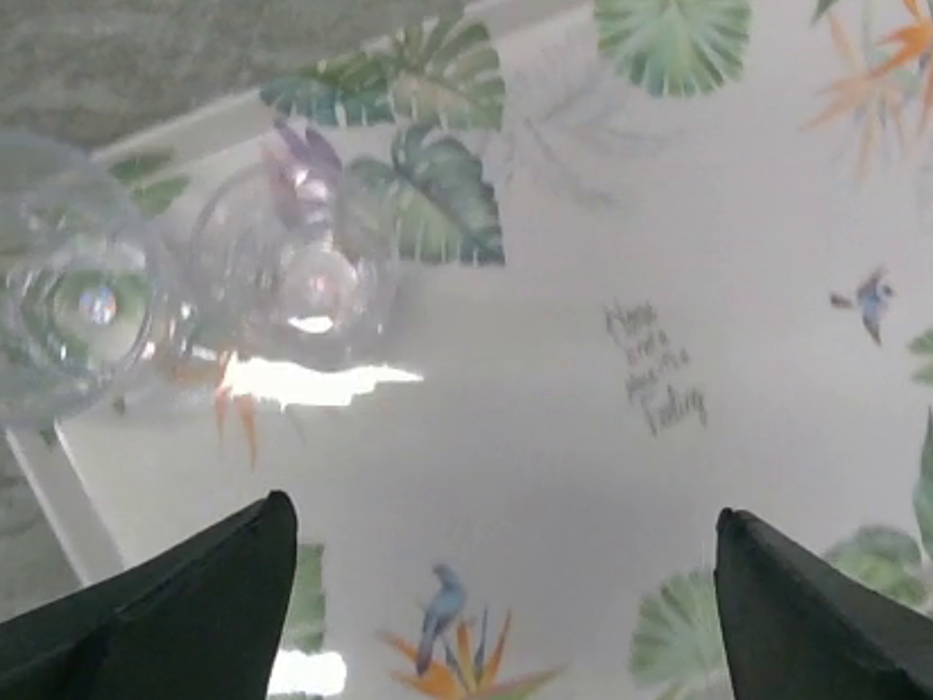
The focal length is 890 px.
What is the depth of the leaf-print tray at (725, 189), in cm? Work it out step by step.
Real size ≈ 27.3 cm
Opposite edges: (411, 28), (717, 624)
Size in the image = √((717 - 411)² + (624 - 28)²) = 670 px
Distance from the camera = focal length · real size / size in the image = 890 · 27.3 / 670 = 36.3 cm
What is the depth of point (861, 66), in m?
0.390
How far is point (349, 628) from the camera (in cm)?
35.2
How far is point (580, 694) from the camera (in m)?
0.370
